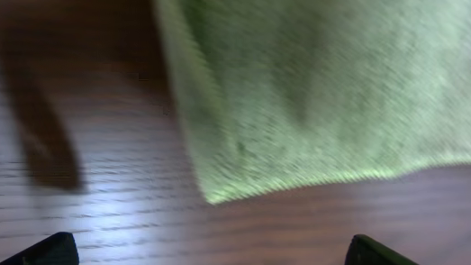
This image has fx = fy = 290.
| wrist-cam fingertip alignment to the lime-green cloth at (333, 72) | 5.5 cm right; 4.5 cm up |
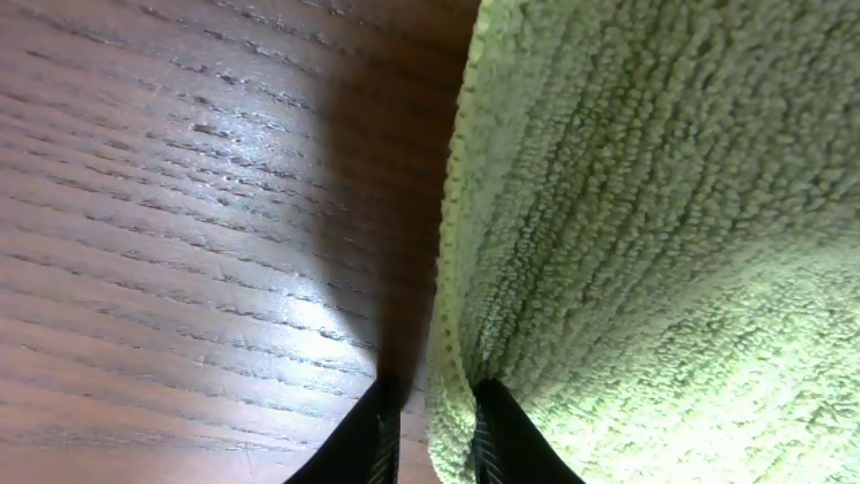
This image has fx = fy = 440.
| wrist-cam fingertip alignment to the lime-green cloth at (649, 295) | 4.2 cm right; 2.8 cm up |
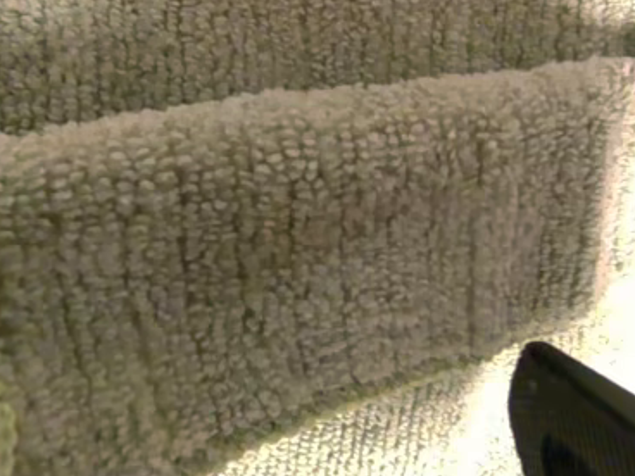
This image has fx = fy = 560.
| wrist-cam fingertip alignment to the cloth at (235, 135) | 0.3 cm left; 4.4 cm up |
